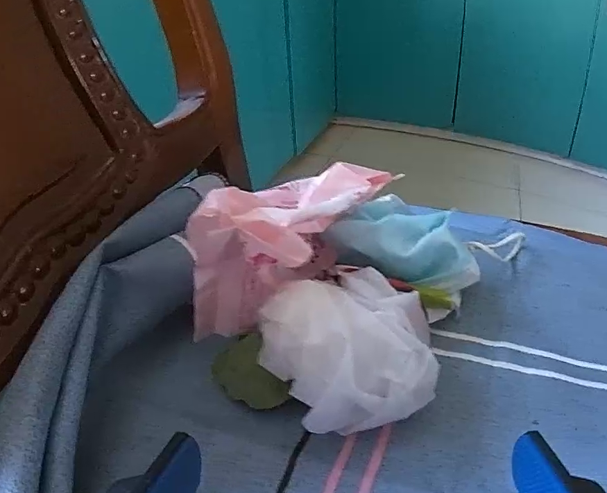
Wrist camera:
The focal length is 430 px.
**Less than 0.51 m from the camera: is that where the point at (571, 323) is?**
yes

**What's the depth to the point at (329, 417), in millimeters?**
About 153 mm.

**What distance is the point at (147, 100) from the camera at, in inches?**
I'd say 26.3 in.

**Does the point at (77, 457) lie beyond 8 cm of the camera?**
yes

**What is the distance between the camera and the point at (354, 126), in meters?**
Approximately 1.541 m.

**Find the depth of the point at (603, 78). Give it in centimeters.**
105.0 cm from the camera.

